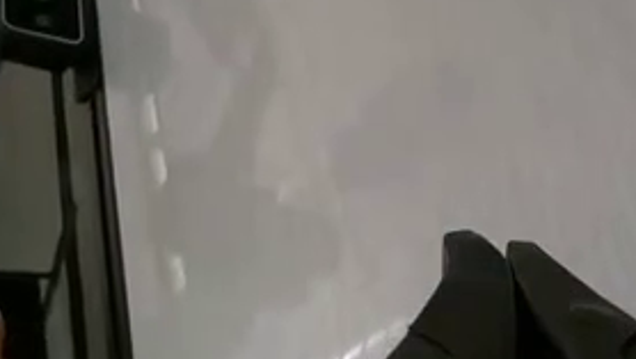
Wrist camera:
Q: what depth is the spot at x=602, y=243 at
A: ~214 millimetres
Q: Is the spot at x=353, y=53 or is the spot at x=506, y=53 the farther one from the camera?
A: the spot at x=353, y=53
Q: the depth at the spot at x=163, y=37?
A: ~411 millimetres
Q: Which one is closer to the lens, the spot at x=152, y=12 or the spot at x=554, y=344, in this image?
A: the spot at x=554, y=344
